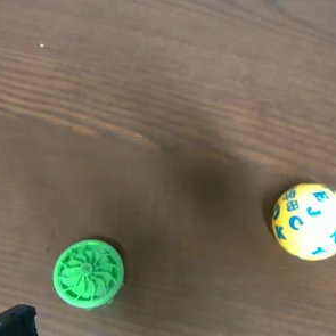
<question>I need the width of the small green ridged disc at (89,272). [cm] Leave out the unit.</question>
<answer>5.2</answer>
